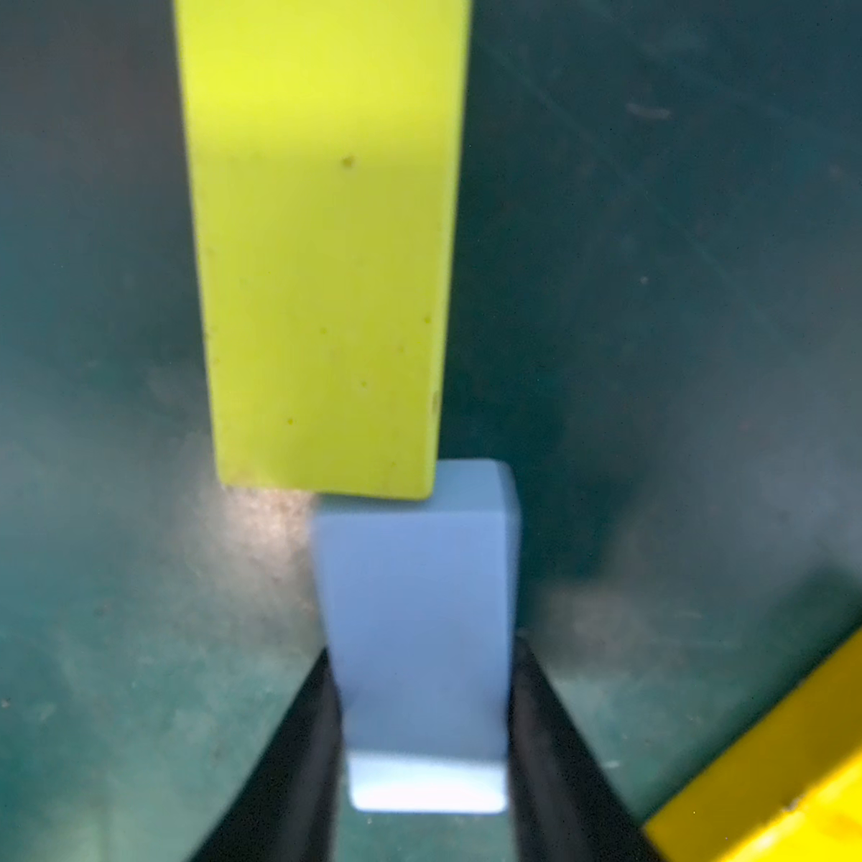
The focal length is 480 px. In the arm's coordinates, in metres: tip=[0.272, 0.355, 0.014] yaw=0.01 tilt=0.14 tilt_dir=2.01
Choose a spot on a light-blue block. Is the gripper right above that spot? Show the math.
Light-blue block: at (411, 564)
Going straight down, the gripper lands at: (415, 689)
Offset right in the image ≈ 0.000 m
Offset up in the image ≈ 0.037 m
Image right, in the arm's axes = (cos(yaw), sin(yaw)) = (cos(0.01), sin(0.01)) = (1.000, 0.010)
Image up, in the arm's axes = (-sin(yaw), cos(yaw)) = (-0.010, 1.000)
Move = offset right · image right + offset up · image up = 0.000 · (1.000, 0.010) + 0.037 · (-0.010, 1.000) = (0.000, 0.037) m
Target = tip + move = (0.272, 0.355) + (0.000, 0.037) = (0.272, 0.392) m
Distance to move = √(0.000² + 0.037²) = 0.037 m
Lined up (within 0.02 m)? 0.037 ≥ 0.02, so no
